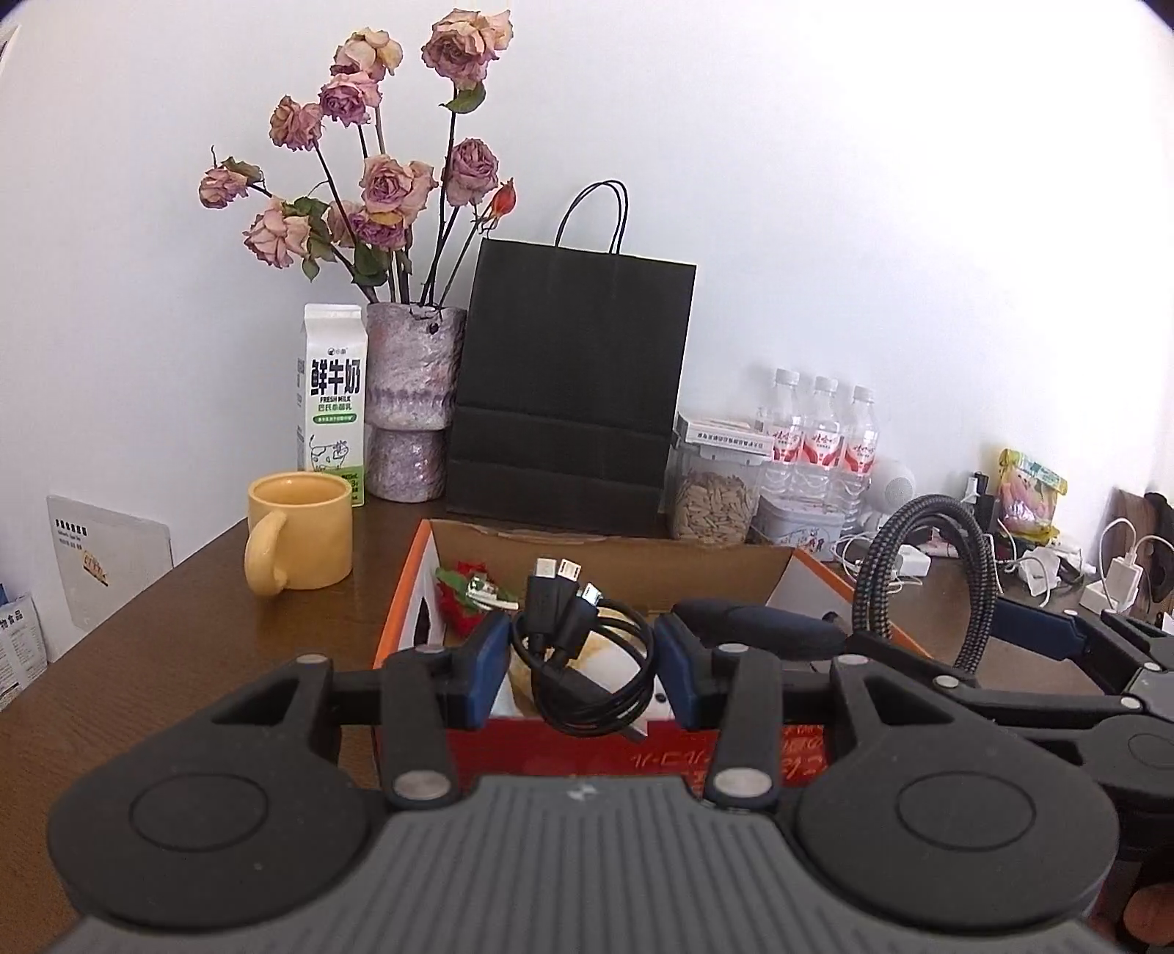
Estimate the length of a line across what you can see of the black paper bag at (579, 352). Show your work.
Real span ≈ 24.8 cm
Opposite edges: (465, 336), (680, 367)
Span in the image = sqrt((680 - 465)^2 + (367 - 336)^2) = 217 px
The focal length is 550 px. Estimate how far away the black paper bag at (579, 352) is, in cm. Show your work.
Depth = focal length * real span / span in the image = 550 * 24.8 / 217 = 62.9 cm
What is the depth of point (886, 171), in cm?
63.3
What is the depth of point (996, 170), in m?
0.617
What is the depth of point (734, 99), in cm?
61.0
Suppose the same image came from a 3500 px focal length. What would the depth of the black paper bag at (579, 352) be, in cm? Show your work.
Depth = focal length * real span / span in the image = 3500 * 24.8 / 217 = 400.0 cm
